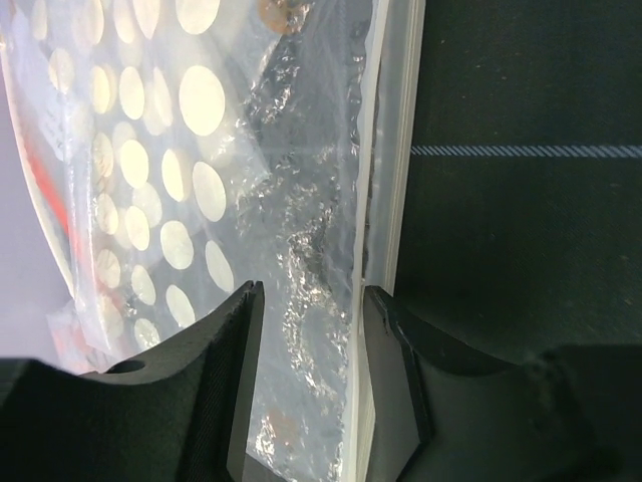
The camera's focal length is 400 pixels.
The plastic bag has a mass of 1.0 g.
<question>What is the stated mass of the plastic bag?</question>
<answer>1.0 g</answer>
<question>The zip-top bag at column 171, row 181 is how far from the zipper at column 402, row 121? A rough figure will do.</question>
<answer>146 millimeters</answer>
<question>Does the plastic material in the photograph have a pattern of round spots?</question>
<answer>Yes, it has a pattern of round spots.</answer>
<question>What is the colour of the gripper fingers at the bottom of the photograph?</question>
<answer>The gripper fingers are black.</answer>
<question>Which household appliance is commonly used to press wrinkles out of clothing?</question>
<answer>An iron</answer>
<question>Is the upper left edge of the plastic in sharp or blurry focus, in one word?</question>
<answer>Blurry</answer>
